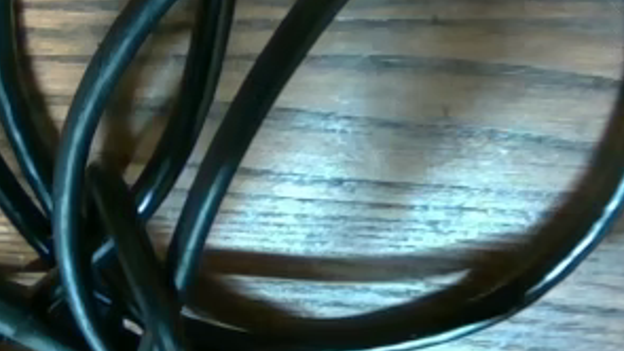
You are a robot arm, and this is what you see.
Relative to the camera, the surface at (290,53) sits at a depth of 87 mm.
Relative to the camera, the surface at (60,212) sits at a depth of 97 mm.
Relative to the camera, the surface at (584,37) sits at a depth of 88 mm.
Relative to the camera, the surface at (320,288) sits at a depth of 118 mm.
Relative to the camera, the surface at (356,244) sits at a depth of 111 mm.
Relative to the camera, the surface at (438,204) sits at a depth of 105 mm.
